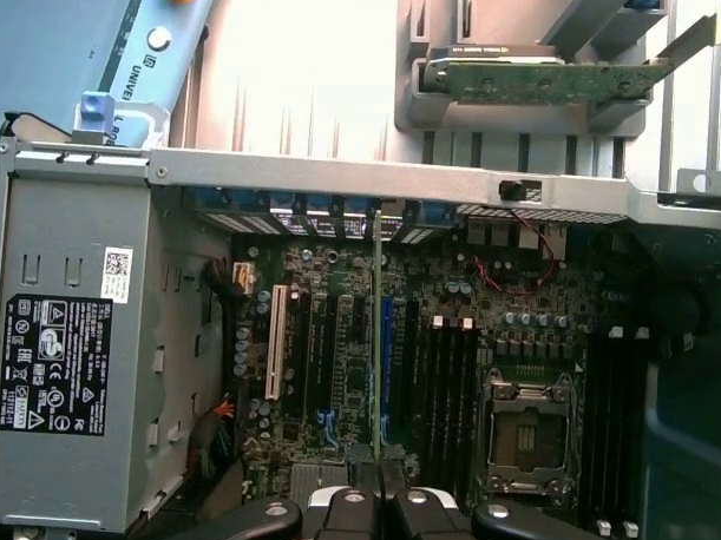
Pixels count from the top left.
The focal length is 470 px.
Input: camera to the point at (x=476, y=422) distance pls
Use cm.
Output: 35.6
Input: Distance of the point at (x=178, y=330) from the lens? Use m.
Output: 0.267
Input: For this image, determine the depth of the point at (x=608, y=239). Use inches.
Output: 13.9
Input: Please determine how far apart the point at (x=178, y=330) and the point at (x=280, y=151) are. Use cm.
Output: 18.0
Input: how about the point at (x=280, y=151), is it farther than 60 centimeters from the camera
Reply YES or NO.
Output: NO
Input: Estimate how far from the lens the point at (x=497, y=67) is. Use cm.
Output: 31.3
